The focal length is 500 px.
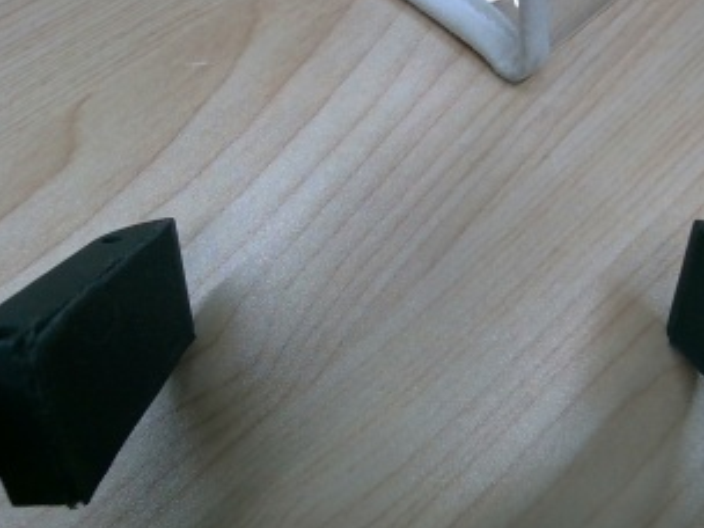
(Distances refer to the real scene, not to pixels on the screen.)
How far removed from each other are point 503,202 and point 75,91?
4.18 inches

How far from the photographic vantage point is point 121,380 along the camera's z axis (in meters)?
0.070

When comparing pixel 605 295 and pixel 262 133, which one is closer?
pixel 605 295

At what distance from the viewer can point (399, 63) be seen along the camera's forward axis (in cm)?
12.5

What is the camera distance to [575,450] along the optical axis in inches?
3.55

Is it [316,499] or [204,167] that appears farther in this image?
[204,167]

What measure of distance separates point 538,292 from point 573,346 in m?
0.013

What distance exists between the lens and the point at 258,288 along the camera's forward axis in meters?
0.106

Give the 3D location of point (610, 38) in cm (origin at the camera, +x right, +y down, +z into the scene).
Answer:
(6.7, -5.9, 12.4)

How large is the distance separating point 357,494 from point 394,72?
0.314ft

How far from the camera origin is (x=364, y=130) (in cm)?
11.9

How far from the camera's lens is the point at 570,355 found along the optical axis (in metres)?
0.096

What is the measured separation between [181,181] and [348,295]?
0.047 meters

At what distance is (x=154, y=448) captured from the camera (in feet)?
0.316

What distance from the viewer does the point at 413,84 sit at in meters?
0.123

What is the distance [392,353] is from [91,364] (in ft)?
0.175

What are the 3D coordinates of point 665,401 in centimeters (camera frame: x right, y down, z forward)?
(6.1, 2.7, 9.2)

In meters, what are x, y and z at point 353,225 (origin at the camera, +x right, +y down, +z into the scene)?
(0.001, -0.008, 0.110)

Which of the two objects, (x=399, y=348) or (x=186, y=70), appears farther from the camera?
(x=186, y=70)

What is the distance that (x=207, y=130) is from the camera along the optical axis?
12.1 centimetres
